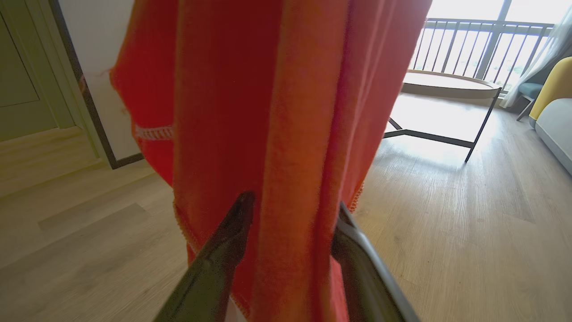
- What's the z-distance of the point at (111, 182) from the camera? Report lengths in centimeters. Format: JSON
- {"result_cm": 108.7}
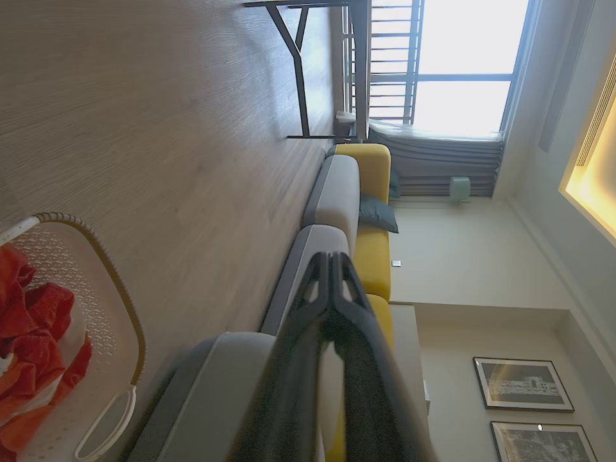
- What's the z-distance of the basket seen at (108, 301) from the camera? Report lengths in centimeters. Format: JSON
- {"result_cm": 48.2}
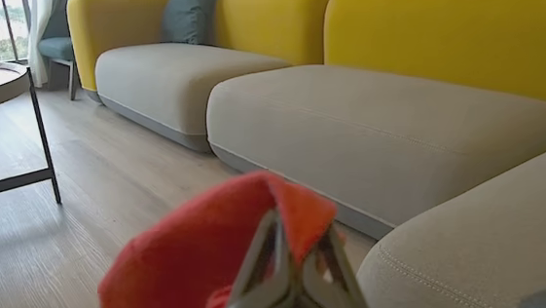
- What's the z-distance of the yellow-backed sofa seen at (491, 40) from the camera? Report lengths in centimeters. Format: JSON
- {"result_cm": 138.0}
